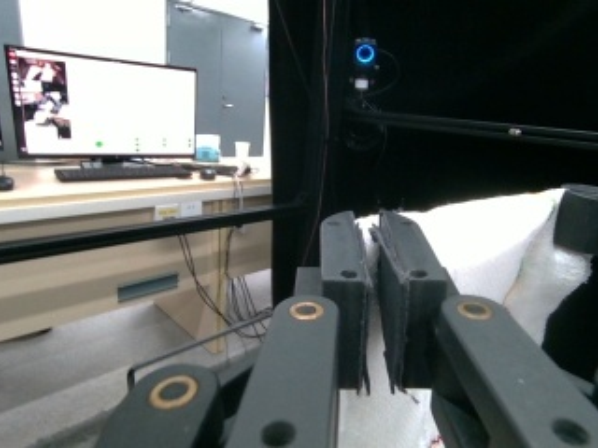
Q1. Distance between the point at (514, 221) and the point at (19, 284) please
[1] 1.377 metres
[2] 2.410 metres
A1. 1

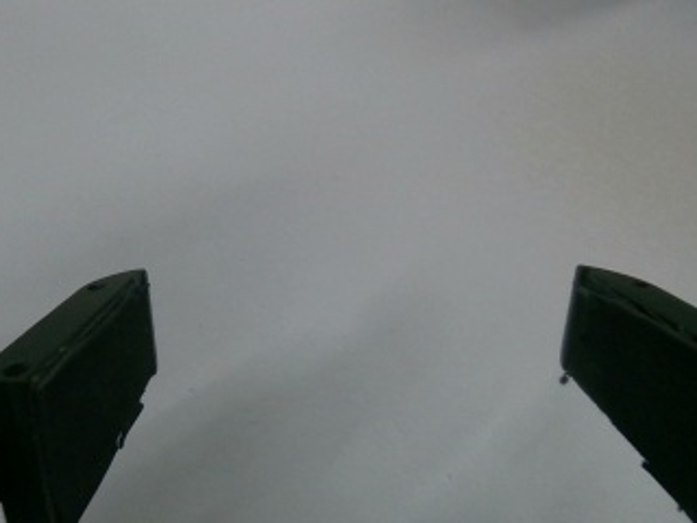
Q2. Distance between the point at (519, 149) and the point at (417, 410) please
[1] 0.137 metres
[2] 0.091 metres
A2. 1

